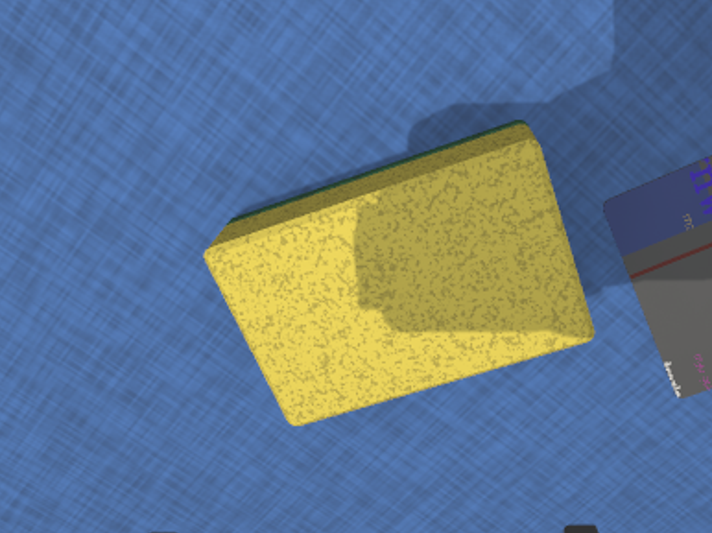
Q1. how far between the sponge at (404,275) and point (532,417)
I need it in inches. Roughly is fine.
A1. Roughly 4 inches in a straight line.

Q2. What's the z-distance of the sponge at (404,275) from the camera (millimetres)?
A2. It's about 215 millimetres away.

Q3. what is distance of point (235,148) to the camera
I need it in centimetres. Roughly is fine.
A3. 24 centimetres.

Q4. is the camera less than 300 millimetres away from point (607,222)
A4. yes

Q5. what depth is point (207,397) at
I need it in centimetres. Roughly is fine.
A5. About 28 centimetres.

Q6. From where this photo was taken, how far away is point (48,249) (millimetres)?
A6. Looks like 258 millimetres.

